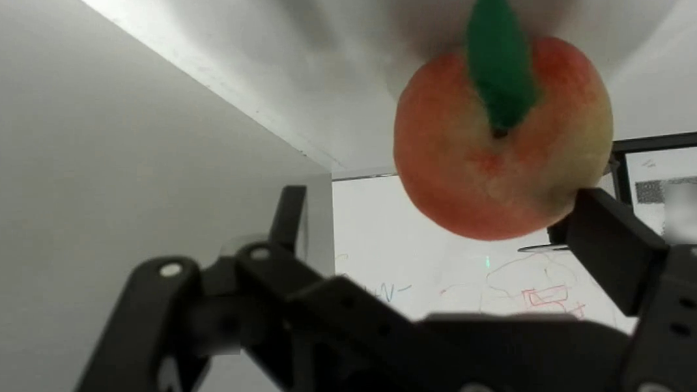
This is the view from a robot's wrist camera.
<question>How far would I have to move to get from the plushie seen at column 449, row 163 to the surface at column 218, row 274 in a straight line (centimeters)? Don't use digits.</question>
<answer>eight centimetres</answer>
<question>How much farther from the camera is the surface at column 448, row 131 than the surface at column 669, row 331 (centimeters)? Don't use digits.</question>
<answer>seven centimetres</answer>
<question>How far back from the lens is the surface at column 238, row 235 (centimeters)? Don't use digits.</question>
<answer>twenty-two centimetres</answer>
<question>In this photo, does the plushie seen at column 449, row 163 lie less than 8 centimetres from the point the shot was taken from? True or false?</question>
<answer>false</answer>
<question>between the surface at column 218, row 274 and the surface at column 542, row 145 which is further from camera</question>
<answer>the surface at column 542, row 145</answer>
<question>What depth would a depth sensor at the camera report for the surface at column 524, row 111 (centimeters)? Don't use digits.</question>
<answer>fourteen centimetres</answer>
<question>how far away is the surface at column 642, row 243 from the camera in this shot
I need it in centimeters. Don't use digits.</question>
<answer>twelve centimetres</answer>
